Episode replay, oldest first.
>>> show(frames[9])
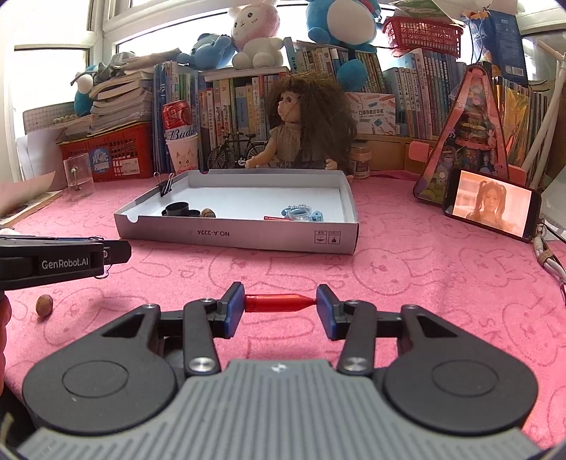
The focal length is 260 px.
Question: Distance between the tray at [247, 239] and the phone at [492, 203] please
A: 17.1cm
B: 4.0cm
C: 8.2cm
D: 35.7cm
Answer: D

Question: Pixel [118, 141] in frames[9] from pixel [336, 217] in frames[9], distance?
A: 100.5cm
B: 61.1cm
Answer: B

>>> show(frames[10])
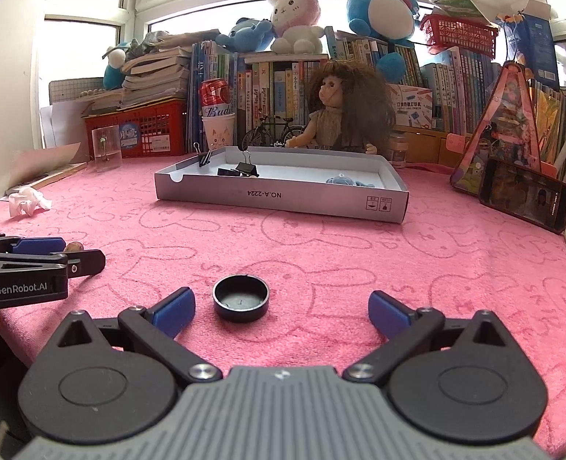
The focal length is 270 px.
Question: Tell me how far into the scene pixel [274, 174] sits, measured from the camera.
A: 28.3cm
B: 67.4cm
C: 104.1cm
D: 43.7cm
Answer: D

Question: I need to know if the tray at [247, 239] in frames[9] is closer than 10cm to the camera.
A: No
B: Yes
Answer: A

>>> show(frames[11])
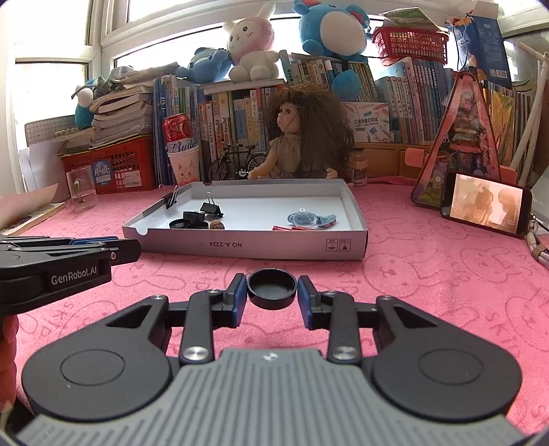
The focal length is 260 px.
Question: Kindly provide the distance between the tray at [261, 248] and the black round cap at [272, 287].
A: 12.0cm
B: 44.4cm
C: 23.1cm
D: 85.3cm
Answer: A

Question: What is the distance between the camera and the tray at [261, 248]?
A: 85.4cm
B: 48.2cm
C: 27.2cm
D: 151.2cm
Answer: C

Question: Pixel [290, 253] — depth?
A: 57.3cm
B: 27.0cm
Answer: B

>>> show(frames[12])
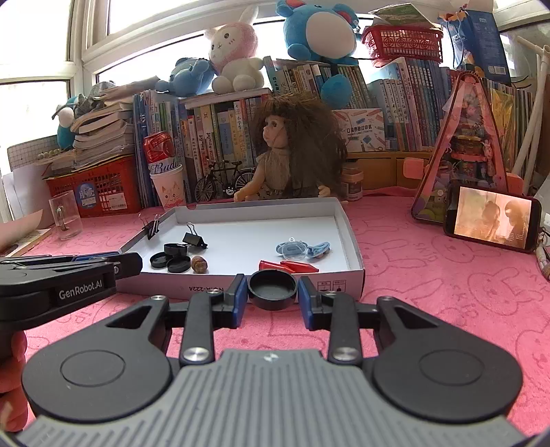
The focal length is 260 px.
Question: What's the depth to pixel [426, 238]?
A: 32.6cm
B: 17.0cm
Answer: A

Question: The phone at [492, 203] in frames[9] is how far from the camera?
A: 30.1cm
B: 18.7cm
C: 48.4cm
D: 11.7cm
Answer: A

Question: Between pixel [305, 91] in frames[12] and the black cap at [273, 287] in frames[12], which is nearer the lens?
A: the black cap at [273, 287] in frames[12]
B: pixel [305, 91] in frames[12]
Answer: A

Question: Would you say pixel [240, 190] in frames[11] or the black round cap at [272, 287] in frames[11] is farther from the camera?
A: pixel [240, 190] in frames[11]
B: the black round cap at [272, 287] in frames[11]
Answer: A

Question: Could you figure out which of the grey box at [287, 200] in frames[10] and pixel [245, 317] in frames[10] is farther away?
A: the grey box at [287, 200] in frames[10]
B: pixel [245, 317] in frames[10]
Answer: A

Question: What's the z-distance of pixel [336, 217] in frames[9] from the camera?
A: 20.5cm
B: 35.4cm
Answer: B

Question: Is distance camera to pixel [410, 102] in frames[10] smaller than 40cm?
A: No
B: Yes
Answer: A

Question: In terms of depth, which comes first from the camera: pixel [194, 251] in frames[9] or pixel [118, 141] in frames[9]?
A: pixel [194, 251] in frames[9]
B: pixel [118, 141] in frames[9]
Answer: A

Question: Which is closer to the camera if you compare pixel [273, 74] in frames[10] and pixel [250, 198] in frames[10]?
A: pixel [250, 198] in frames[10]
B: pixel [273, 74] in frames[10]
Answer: A

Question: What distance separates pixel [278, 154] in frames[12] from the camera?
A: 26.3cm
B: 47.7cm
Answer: B

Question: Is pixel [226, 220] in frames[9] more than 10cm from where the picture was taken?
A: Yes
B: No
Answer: A

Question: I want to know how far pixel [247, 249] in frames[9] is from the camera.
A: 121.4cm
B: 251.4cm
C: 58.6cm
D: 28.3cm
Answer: D

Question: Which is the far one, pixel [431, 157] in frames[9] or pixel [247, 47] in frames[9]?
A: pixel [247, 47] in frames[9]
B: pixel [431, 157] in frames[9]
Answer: A

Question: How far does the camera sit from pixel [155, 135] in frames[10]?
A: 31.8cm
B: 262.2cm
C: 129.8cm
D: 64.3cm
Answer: D

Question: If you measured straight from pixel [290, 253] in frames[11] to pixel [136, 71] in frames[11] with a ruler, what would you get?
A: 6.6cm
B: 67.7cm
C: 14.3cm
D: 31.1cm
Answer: B

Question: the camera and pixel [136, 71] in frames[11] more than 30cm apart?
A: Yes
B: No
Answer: A

